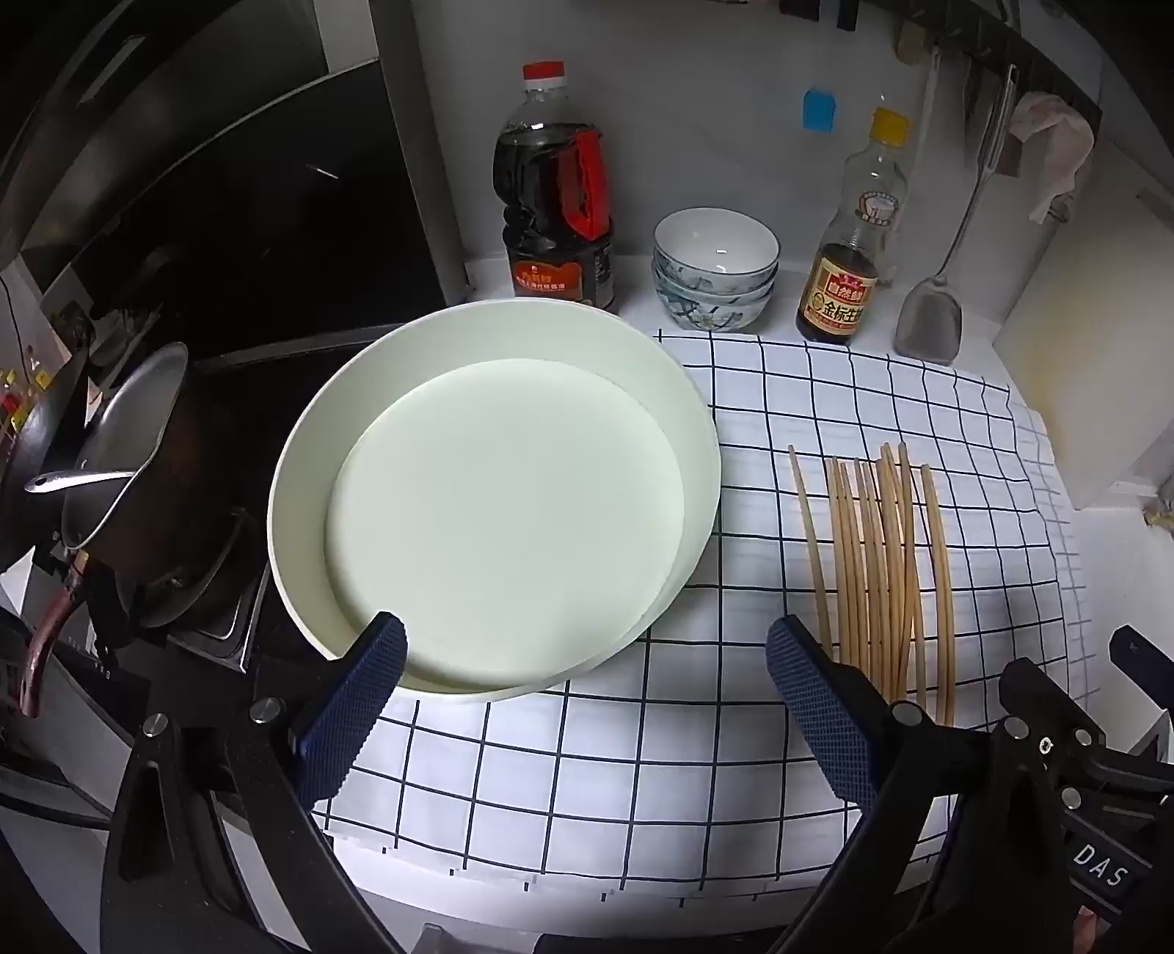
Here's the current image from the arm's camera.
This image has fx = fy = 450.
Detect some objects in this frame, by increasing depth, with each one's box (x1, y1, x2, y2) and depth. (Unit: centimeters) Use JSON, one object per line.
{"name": "checkered white cloth", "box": [315, 330, 1093, 898], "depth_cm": 22.9}
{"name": "wooden chopstick", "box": [922, 465, 954, 725], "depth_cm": 26.8}
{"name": "wooden chopstick", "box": [898, 442, 920, 699], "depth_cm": 27.0}
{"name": "large dark sauce bottle", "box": [493, 61, 614, 308], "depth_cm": 28.7}
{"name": "wooden chopstick", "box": [856, 460, 887, 688], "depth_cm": 30.1}
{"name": "yellow-capped sauce bottle", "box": [797, 108, 909, 344], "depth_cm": 33.3}
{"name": "metal ladle", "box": [894, 64, 1018, 365], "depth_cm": 35.2}
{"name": "patterned ceramic bowl", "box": [654, 208, 779, 296], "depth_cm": 35.5}
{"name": "patterned ceramic bowl", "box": [652, 265, 773, 331], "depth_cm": 37.2}

